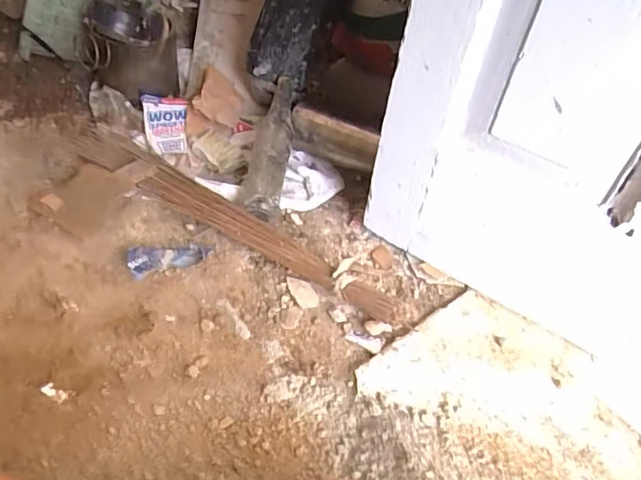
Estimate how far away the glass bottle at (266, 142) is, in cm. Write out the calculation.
Opposite edges: (284, 76), (259, 218)
True size: about 23.0 cm
Size in pixels = sqrt((284 - 259)^2 + (218 - 76)^2) = 144 px
Focal length: about 520 px
Depth = focal length * true size / size in pixels = 520 * 23.0 / 144 = 83.1 cm
